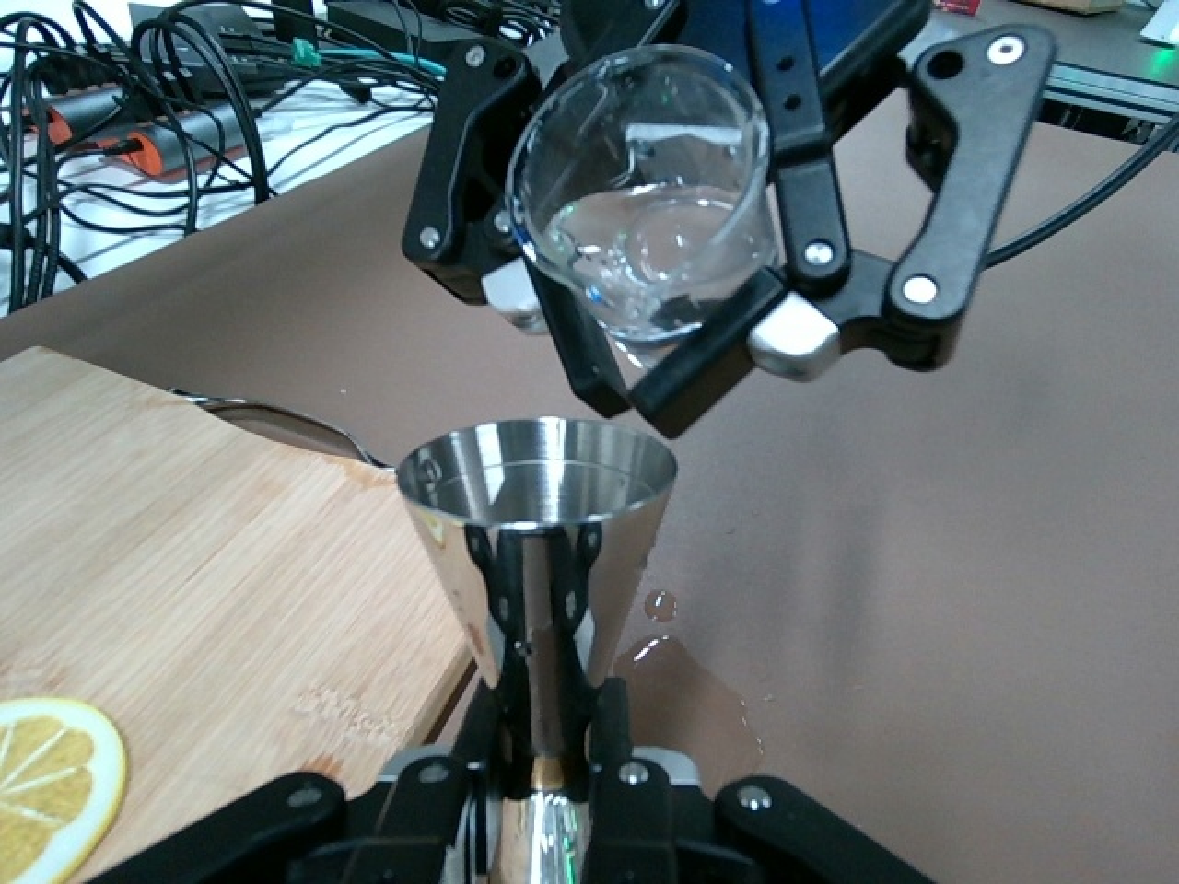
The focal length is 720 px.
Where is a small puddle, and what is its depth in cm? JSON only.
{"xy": [680, 702], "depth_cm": 23.8}
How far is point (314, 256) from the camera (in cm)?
43.7
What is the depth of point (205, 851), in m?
0.097
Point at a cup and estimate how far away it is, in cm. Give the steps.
Position in the image: (643, 194)
Edges: (553, 277), (754, 91)
Size in the image = sqrt((754 - 553)^2 + (277 - 91)^2) = 274 px
Actual size: about 5.3 cm
Distance from the camera = focal length * actual size / size in the image = 720 * 5.3 / 274 = 13.9 cm
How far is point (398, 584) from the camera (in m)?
0.239
